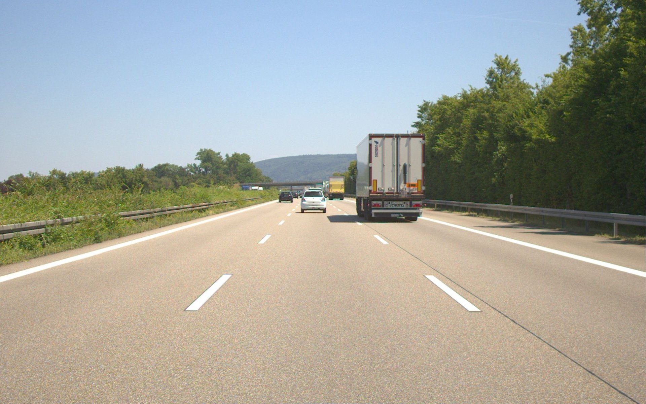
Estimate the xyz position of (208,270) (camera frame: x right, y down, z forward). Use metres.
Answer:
(-2.04, 1.30, 20.95)

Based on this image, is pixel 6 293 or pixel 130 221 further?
pixel 130 221

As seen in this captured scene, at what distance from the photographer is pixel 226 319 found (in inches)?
526

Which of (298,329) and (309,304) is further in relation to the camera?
(309,304)

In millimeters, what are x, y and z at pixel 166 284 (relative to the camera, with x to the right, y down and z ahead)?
(-2436, 1358, 18216)

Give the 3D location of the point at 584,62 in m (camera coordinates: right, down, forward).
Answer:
(13.10, -6.66, 57.21)

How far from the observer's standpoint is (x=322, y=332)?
12157 mm

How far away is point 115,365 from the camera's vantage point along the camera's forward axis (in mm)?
9877

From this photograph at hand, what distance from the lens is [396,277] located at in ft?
65.0

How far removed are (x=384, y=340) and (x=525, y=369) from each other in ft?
6.99

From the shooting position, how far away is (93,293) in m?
16.6

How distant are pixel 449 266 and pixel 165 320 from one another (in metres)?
10.2

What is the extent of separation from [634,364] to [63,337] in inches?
220

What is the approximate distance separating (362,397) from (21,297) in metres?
8.62

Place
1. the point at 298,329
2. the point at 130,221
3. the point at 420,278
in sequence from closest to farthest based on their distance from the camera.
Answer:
the point at 298,329 → the point at 420,278 → the point at 130,221

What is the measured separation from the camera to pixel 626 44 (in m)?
44.4

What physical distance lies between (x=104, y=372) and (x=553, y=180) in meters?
52.8

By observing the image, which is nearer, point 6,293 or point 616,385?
point 616,385

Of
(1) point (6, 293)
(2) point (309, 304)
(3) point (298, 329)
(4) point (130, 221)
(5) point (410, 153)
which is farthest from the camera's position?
(5) point (410, 153)

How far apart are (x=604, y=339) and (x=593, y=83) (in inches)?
1500

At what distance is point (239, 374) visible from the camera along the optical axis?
9463 millimetres

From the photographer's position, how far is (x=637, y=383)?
29.7 feet

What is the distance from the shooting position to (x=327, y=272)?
20.9 metres
